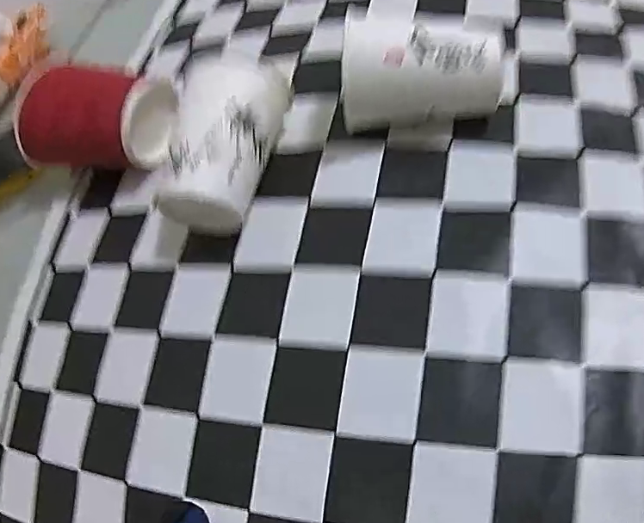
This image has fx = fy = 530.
Seen from the camera, pixel (247, 56) lies at a depth of 392 mm.
The estimated distance from pixel (417, 259) to pixel (247, 56) is 231 mm.
From the viewpoint of this photo, pixel (259, 218) is 310 mm away.
Pixel (149, 143) and pixel (373, 398) sit about 231 mm from each other.
Pixel (257, 148) lies at a distance from pixel (304, 356) of about 119 mm.
In this image, the depth of pixel (257, 148) is roughly 293 mm.
